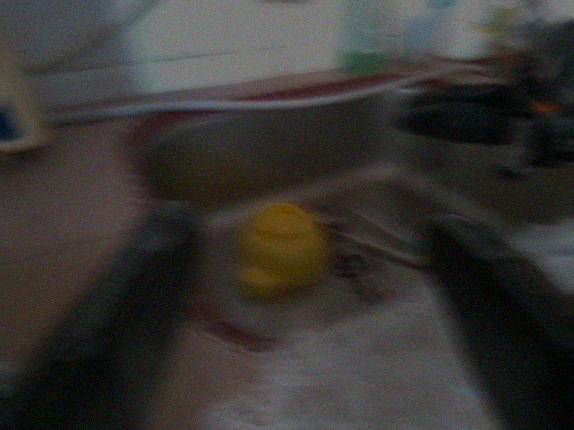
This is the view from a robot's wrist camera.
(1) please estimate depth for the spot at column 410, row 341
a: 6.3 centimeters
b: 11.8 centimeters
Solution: b: 11.8 centimeters
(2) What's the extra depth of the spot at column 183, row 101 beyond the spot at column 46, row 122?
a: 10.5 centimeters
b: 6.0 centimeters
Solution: a: 10.5 centimeters
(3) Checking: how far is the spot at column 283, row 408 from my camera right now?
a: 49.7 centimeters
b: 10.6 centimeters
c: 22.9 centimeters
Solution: b: 10.6 centimeters
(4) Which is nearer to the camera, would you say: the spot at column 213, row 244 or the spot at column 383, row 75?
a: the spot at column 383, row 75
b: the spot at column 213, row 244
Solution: b: the spot at column 213, row 244
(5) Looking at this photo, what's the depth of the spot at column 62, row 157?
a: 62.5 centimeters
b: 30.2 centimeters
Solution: b: 30.2 centimeters
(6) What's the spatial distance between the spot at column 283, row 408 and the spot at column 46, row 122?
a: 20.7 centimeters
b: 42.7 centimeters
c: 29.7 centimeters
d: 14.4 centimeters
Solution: c: 29.7 centimeters
